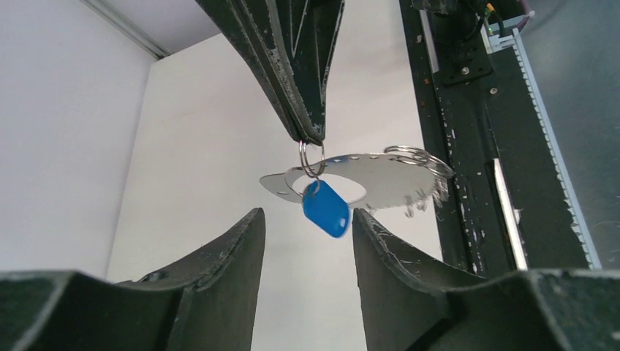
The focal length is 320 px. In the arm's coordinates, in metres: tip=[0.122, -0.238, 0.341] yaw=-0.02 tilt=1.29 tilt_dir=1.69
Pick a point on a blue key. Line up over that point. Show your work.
Blue key: at (326, 208)
Spot straight below the gripper: (317, 219)
Gap right in the image ≈ 0.004 m
Gap up in the image ≈ 0.005 m
Image right, in the arm's axes = (cos(yaw), sin(yaw)) = (cos(-0.02), sin(-0.02)) = (1.000, -0.020)
Image up, in the arm's axes = (-sin(yaw), cos(yaw)) = (0.020, 1.000)
Move = gap right × image right + gap up × image up = 0.004 × (1.000, -0.020) + 0.005 × (0.020, 1.000) = (0.004, 0.005) m
New position = tip + move = (0.122, -0.238) + (0.004, 0.005) = (0.126, -0.233) m
Distance to move = √(0.004² + 0.005²) = 0.006 m
Lined up to begin with (within 0.02 m)? 0.006 < 0.02, so yes
